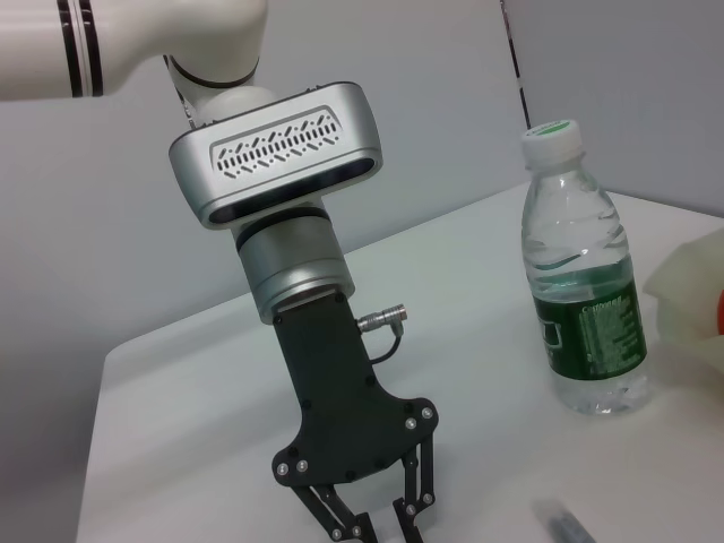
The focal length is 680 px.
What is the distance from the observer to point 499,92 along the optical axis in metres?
0.872

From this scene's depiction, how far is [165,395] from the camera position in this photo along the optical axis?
0.643 metres

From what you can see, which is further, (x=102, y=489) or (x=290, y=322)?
(x=102, y=489)

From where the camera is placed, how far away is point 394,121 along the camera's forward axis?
2.783 ft

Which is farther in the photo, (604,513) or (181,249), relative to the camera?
(181,249)

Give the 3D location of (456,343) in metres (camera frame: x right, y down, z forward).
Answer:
(0.072, 0.058, 0.567)

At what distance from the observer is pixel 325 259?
348 millimetres

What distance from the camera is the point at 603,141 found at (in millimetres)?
766

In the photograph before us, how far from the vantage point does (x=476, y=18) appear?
837 mm

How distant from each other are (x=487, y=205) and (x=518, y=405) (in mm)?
458

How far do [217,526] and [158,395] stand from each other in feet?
0.773

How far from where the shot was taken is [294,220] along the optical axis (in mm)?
346

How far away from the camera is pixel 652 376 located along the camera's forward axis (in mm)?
448

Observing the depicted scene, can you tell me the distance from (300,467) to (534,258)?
177mm

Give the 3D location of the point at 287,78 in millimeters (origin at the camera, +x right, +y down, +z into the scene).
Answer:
(-95, -227, 802)

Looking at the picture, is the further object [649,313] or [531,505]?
[649,313]

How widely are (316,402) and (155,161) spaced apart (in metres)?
0.540

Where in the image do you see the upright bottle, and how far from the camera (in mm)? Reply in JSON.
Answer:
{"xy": [584, 304], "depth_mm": 392}
